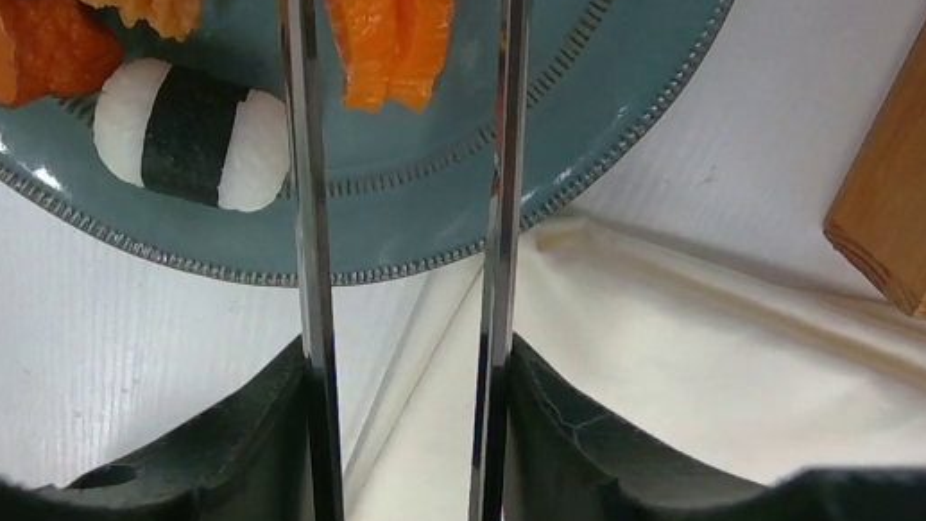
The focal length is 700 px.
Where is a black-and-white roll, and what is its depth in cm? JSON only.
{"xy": [185, 133], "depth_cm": 16.5}
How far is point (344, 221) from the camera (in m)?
0.204
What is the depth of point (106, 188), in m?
0.193
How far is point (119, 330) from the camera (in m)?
0.242
